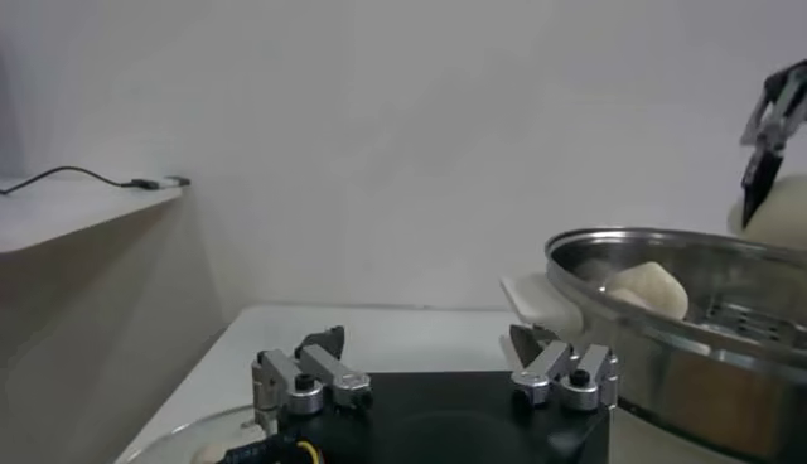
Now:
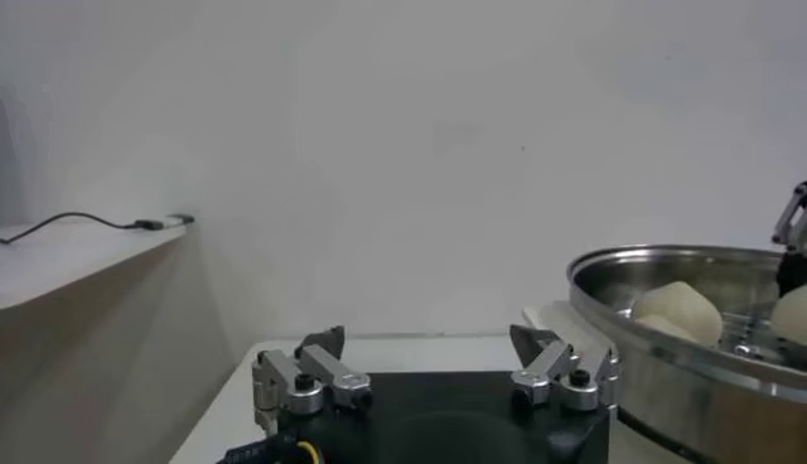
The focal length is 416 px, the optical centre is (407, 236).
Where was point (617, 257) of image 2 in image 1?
[593, 237]
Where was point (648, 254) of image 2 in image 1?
[623, 235]
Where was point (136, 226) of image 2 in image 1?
[133, 184]
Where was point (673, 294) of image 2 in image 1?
[645, 273]
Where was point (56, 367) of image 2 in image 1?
[50, 319]
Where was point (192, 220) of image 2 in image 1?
[188, 182]
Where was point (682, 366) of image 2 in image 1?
[646, 334]
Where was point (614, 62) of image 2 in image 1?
[614, 47]
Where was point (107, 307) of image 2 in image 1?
[102, 263]
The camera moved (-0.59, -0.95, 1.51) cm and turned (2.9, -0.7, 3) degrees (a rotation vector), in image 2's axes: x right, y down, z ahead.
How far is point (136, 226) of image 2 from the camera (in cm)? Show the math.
Same point in image 1: (133, 184)
Lens distortion: small
With the camera's turn undone = (133, 184) rotated by (-2.9, 0.7, -3) degrees = (140, 220)
Shift in y = 220 − 226 = -6 px, too small to triangulate
Depth by eye ≈ 60.6 cm
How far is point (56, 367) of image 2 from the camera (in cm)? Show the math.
Same point in image 1: (50, 319)
Lens distortion: small
With the camera's turn undone = (50, 319) rotated by (-2.9, 0.7, -3) degrees = (60, 359)
Shift in y = 359 − 367 = -8 px, too small to triangulate
Depth by eye ≈ 72.1 cm
